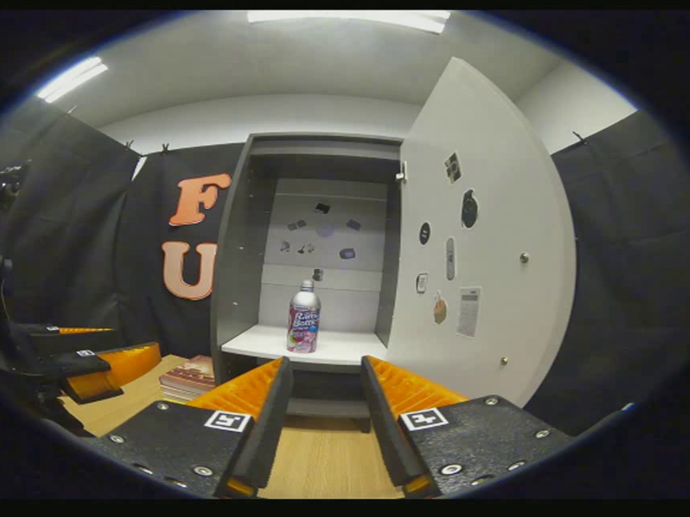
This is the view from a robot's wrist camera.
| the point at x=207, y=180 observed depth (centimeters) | 98 |
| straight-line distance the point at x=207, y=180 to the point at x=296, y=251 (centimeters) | 68 |
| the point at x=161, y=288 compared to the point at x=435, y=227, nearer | point at x=435, y=227 |
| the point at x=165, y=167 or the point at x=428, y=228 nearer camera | point at x=428, y=228 |
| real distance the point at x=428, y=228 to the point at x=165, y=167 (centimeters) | 132 |
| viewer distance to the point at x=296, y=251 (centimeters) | 77 |
